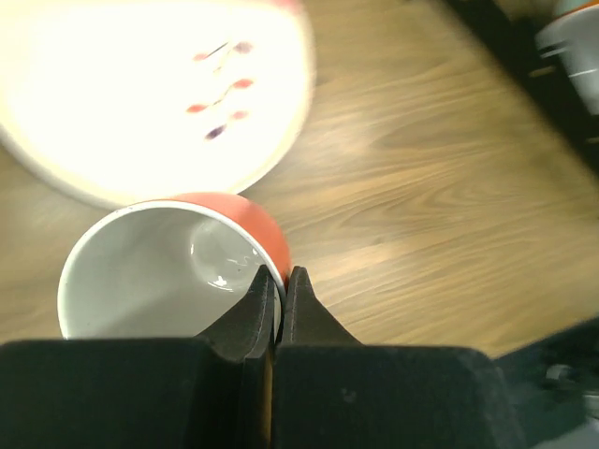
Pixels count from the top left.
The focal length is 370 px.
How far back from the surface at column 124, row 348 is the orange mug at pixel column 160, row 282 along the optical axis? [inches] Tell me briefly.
Estimated 5.4 in.
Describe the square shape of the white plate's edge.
The plate's edge is curved, not square.
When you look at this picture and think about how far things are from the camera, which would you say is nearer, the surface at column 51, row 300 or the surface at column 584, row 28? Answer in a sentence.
It looks like the surface at column 51, row 300 is nearer.
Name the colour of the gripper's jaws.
The gripper's jaws are black.
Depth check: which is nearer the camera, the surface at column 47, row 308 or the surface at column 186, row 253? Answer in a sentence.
The surface at column 186, row 253 is nearer.
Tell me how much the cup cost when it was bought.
I can't tell the cup's price from this photo.
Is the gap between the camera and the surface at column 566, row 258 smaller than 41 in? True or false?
True.
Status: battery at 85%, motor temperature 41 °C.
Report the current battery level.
The battery level is 85%.
